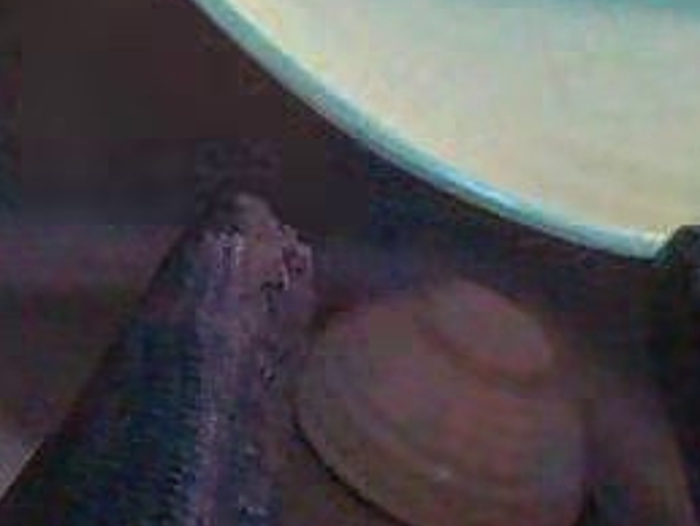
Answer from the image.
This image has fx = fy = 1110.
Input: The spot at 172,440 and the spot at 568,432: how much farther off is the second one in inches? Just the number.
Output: 18.6
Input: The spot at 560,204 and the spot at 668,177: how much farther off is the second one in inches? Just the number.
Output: 1.0
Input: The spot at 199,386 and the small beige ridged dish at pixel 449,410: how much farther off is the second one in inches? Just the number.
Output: 17.4
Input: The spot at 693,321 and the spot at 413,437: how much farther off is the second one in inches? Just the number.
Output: 16.3
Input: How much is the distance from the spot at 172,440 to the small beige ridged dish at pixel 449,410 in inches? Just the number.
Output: 17.8
